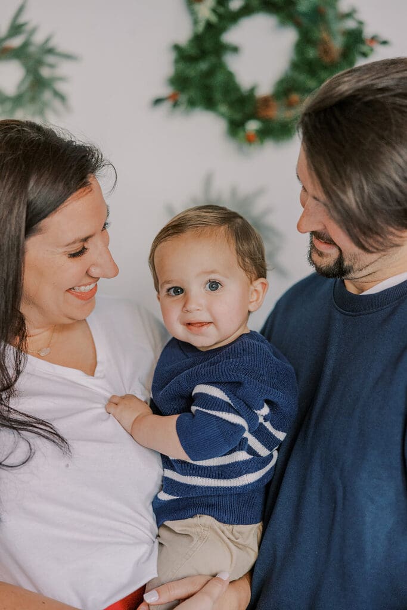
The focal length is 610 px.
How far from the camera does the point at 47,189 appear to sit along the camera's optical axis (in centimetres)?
159

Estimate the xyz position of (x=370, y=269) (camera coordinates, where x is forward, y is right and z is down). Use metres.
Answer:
(1.55, 0.43, -0.09)

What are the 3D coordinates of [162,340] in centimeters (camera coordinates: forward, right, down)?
(206, -14, 12)

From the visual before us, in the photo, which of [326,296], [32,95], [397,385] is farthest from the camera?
[32,95]

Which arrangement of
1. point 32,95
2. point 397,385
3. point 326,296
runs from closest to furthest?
1. point 397,385
2. point 326,296
3. point 32,95

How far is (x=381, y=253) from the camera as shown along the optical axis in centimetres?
150

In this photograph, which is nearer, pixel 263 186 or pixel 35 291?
pixel 35 291

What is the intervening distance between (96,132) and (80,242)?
3.92 ft

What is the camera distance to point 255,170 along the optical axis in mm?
2787

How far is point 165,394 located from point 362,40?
6.03ft

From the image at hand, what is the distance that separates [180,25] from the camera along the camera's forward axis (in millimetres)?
2633

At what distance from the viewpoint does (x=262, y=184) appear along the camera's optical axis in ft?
9.18

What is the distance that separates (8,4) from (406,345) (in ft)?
7.08

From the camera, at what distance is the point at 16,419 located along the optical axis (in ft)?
5.06

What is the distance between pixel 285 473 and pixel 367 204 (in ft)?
2.46

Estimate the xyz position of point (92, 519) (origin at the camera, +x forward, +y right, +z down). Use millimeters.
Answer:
(1531, -282, 541)

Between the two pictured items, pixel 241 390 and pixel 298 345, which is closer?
pixel 241 390

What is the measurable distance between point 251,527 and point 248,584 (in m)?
0.18

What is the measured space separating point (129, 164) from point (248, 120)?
1.87ft

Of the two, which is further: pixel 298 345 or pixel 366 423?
pixel 298 345

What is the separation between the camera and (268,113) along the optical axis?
8.86 feet

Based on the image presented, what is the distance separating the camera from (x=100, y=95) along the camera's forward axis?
2.67 meters

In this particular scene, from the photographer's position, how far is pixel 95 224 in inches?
66.5
